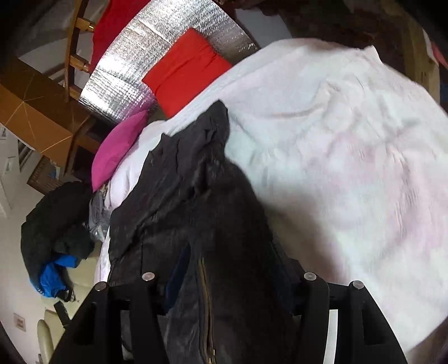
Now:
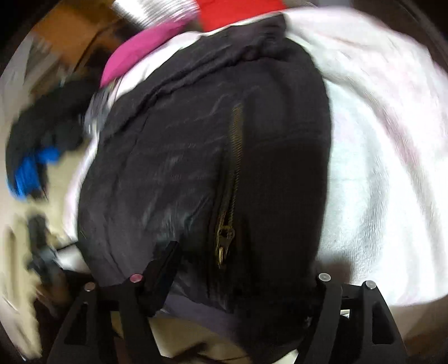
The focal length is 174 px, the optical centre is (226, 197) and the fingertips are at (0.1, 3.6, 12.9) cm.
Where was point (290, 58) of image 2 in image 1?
[229, 189]
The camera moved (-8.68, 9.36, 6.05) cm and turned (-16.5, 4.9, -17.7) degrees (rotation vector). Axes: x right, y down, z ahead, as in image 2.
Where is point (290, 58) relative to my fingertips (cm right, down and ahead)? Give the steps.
Match in image 1: (229, 189)
Lens distortion: too large to triangulate
Depth ≈ 15.0 cm
Right of the camera ≈ 7.8 cm
Down from the camera ≈ -17.0 cm
From the fingertips = (right, down, depth) − fingertips = (7.8, -17.0, 15.0) − (0.1, 3.6, 12.9) = (7.7, -20.6, 2.1) cm
Between the fingers? no
